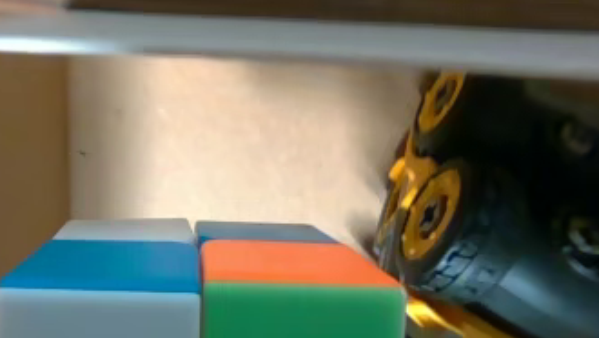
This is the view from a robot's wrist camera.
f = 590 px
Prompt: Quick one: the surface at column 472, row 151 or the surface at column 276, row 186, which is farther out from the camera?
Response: the surface at column 276, row 186

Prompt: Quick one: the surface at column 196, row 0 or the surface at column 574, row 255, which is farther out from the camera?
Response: the surface at column 196, row 0

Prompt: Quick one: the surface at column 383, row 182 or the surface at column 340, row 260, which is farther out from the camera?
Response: the surface at column 383, row 182

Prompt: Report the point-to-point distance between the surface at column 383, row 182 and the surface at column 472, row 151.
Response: 59 mm

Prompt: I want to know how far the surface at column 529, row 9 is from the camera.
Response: 198 mm

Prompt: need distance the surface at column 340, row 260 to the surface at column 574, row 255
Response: 71 mm

